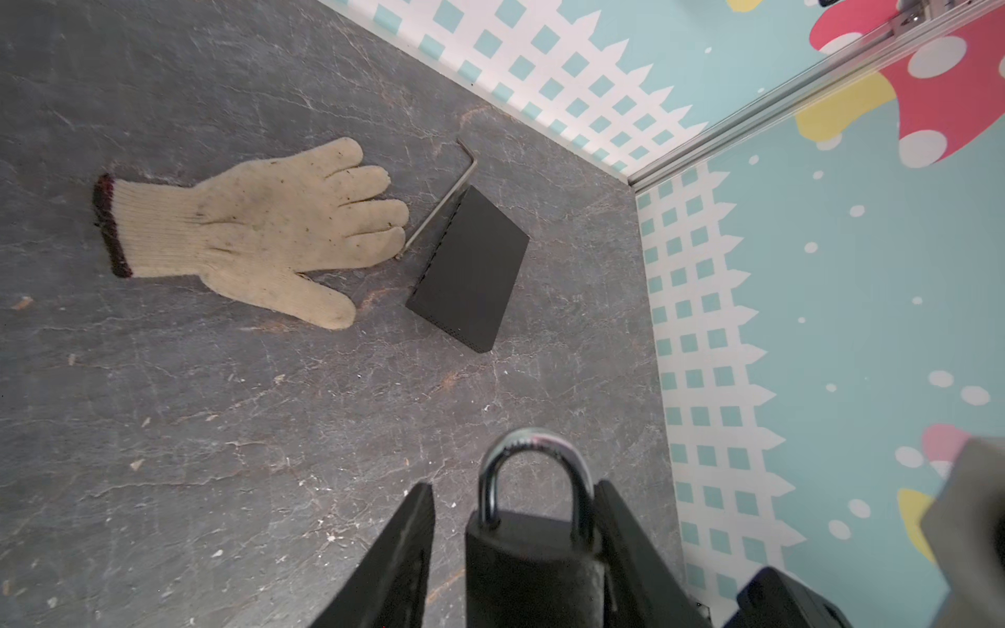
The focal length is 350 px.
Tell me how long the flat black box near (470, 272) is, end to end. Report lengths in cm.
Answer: 15.9 cm
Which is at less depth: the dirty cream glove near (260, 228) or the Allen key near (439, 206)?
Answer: the dirty cream glove
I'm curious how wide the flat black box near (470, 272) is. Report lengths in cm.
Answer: 10.0 cm
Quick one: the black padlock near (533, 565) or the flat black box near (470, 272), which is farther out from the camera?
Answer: the flat black box
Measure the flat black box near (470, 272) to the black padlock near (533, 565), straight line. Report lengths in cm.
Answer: 33.1 cm
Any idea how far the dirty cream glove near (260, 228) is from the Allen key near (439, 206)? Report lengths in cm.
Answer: 17.9 cm
